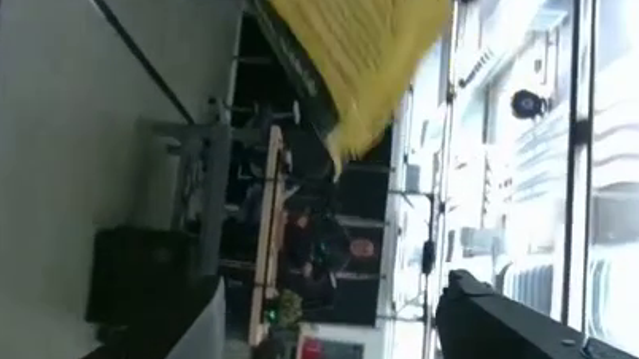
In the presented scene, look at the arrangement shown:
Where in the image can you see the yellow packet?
(336, 3)

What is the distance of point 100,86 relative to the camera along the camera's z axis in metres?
2.557

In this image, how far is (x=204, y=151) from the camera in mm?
3438

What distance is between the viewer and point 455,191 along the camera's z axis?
4.414 m

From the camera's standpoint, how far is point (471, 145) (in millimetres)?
4498

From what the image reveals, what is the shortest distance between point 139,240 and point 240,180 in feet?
3.110

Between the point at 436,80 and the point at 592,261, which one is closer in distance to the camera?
the point at 592,261

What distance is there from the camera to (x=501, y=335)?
8.0cm

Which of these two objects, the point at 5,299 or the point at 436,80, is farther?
the point at 436,80

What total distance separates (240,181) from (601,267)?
222.1cm

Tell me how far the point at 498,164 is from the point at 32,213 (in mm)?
3493

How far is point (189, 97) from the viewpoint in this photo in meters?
4.044

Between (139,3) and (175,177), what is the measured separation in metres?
1.158

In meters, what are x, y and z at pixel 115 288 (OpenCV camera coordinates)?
(-1.068, 0.568, 2.607)

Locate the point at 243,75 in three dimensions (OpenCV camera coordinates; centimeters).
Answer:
(-73.2, -99.4, 500.1)

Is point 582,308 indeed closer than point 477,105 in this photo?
Yes

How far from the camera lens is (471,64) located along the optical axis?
4.559 m

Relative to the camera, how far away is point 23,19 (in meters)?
1.886
